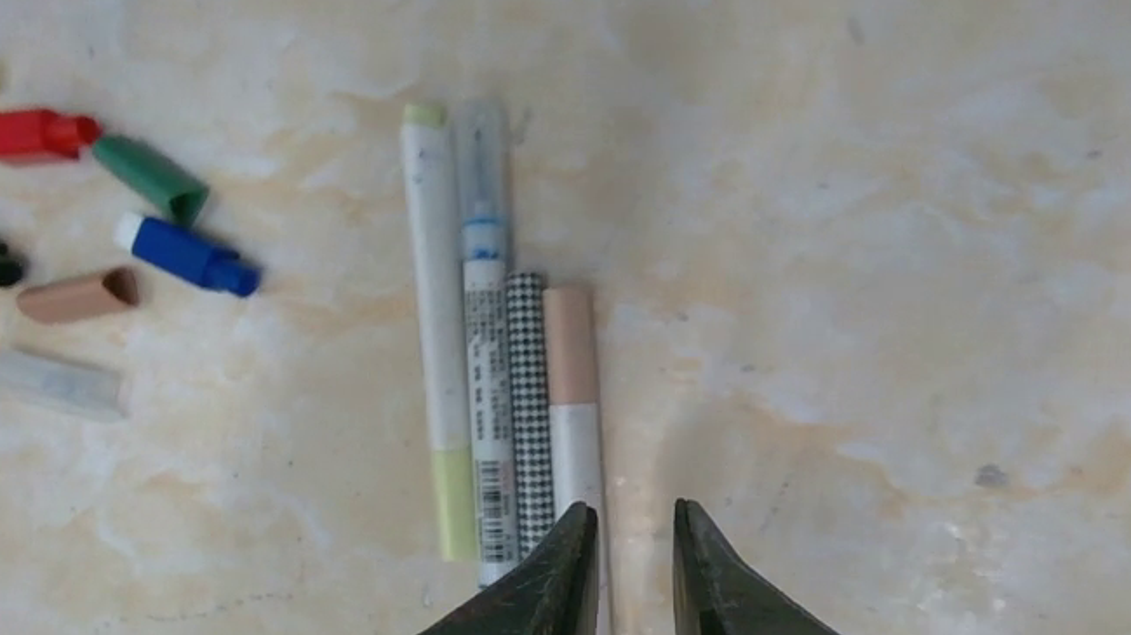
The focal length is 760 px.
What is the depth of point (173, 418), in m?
0.224
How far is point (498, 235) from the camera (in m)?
0.199
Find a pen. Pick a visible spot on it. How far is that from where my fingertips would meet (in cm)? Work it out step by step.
Where the fingertips would meet: pixel (636, 521), depth ≈ 14.9 cm
Pen: pixel (423, 129), depth ≈ 19.8 cm
Forward = object depth - fingertip depth = 19.8 - 14.9 = 4.9 cm
Right of the fingertips ≈ -5.8 cm
Down from the fingertips ≈ -9.7 cm
Total distance = √(forward² + right² + down²) = √(4.9² + (-5.8)² + (-9.7)²) = 12.3 cm
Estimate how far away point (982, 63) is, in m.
0.187
